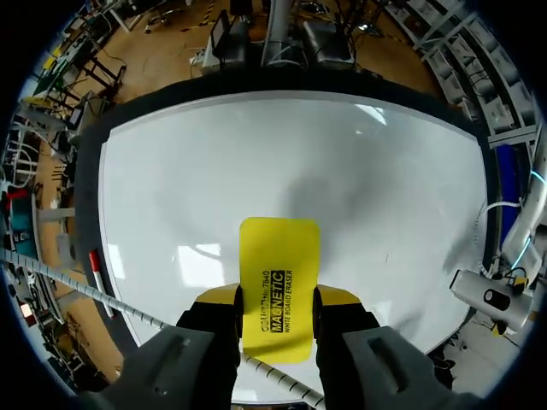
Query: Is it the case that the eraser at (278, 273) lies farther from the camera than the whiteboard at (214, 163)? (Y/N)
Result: N
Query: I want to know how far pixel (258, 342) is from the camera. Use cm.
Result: Roughly 8.9 centimeters from the viewpoint.
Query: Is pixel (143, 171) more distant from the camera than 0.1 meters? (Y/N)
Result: Y
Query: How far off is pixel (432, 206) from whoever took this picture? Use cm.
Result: About 21.8 centimeters from the camera.
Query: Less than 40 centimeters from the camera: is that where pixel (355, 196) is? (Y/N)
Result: Y
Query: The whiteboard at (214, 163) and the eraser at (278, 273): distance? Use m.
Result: I get 0.159 meters.
